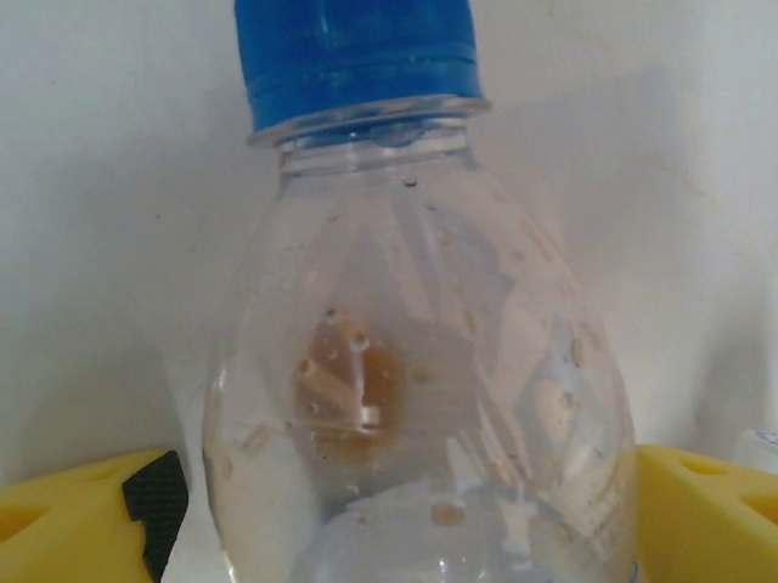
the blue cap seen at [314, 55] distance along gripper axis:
7 millimeters
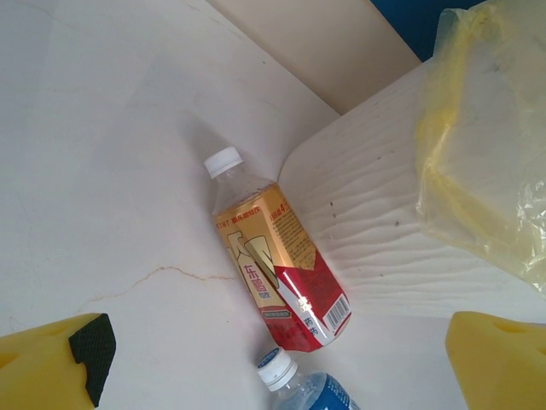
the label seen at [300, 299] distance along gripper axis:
137 millimeters
